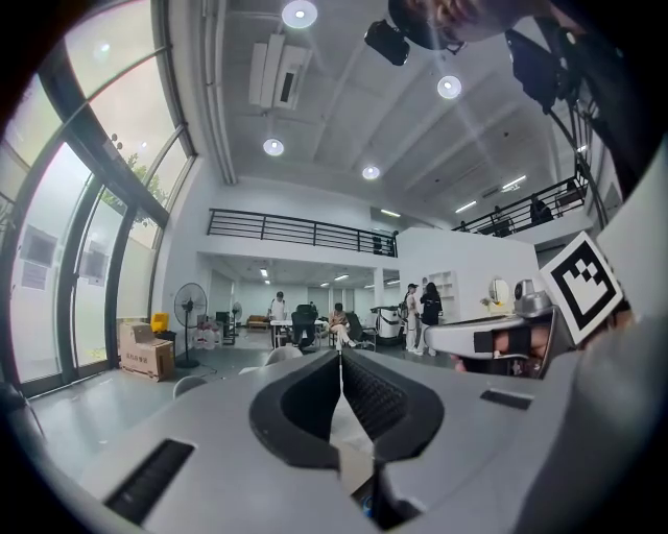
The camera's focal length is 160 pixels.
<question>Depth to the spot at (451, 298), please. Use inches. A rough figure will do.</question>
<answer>~125 inches.</answer>
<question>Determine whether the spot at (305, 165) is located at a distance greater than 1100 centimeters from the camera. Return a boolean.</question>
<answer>False</answer>
